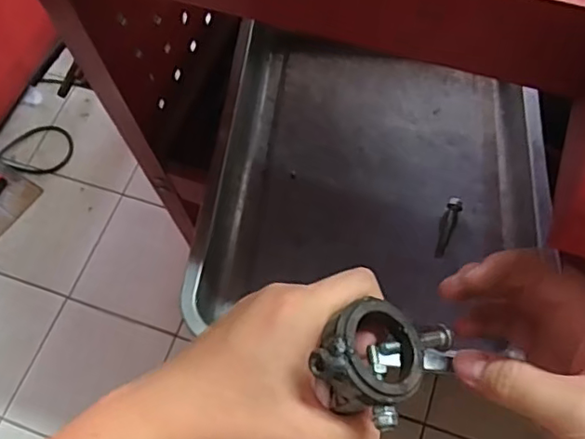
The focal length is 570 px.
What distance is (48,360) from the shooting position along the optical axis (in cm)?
90.7

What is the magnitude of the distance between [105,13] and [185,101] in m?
0.169

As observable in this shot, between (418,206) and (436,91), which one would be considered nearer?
(418,206)

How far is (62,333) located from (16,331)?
73 mm

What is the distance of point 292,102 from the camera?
583 mm

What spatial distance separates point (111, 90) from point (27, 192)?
0.651 metres

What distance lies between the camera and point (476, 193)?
0.530m

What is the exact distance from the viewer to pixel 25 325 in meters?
0.920

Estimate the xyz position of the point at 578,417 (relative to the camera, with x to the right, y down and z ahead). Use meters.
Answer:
(0.123, 0.085, 0.246)

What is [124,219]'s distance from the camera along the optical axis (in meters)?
0.986

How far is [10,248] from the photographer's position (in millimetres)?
975

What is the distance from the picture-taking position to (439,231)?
20.07 inches

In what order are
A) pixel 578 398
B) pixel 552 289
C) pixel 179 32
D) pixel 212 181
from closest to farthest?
pixel 578 398
pixel 552 289
pixel 212 181
pixel 179 32

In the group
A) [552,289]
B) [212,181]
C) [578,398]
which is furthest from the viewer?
[212,181]

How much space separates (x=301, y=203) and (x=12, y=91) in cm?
76.7

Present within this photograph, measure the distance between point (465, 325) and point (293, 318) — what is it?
97 millimetres

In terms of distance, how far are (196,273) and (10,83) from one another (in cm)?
78.9

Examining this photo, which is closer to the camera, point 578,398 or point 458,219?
point 578,398

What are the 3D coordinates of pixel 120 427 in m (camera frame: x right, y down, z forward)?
(-0.082, 0.100, 0.276)

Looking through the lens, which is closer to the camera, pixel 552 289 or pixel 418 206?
pixel 552 289

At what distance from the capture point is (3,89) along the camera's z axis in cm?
104.2

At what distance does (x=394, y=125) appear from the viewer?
1.869ft

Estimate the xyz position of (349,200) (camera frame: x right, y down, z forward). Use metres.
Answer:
(0.053, -0.018, 0.535)
